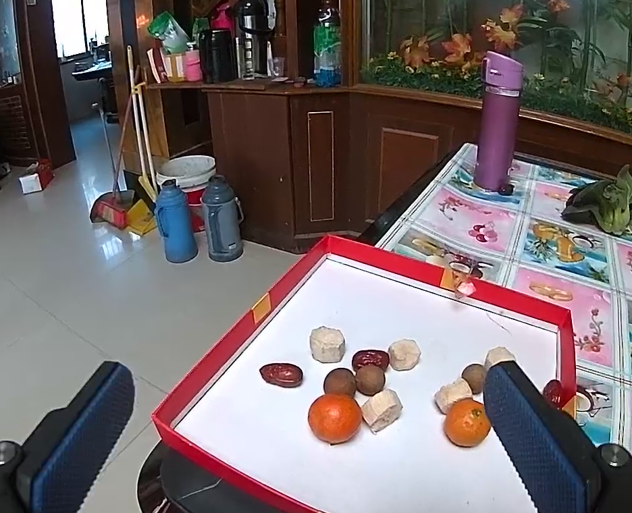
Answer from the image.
<question>What depth does the camera see point (7, 373) at?
(A) 117.3 centimetres
(B) 233.1 centimetres</question>
<answer>A</answer>
<question>What depth does the camera see point (67, 295) at?
(A) 157.0 centimetres
(B) 80.9 centimetres</question>
<answer>A</answer>
<question>What depth does the camera see point (612, 141) at?
(A) 210.0 centimetres
(B) 111.1 centimetres</question>
<answer>B</answer>
<question>What depth does the camera see point (43, 364) at?
(A) 123.6 centimetres
(B) 84.5 centimetres</question>
<answer>A</answer>
<question>What depth does the camera see point (508, 367) at?
(A) 4.7 centimetres
(B) 9.6 centimetres</question>
<answer>B</answer>
<question>What depth does the camera see point (93, 172) at?
(A) 283.9 centimetres
(B) 614.3 centimetres</question>
<answer>A</answer>
<question>Where along the depth axis is point (545, 346), counting from the camera?
(A) 33.5 centimetres
(B) 51.5 centimetres
(C) 21.8 centimetres
(D) 79.2 centimetres</question>
<answer>A</answer>
